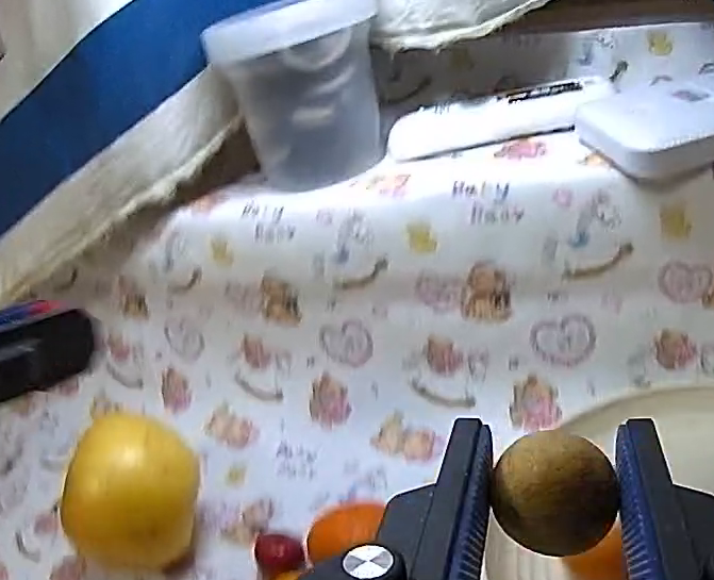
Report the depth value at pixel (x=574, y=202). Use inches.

12.1 inches

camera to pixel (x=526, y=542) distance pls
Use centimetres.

10.7 centimetres

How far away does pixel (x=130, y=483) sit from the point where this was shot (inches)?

12.2 inches

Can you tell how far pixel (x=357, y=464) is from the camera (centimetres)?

38.1 centimetres

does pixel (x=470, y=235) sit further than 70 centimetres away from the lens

no

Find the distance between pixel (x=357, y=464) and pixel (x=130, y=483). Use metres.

0.137 metres

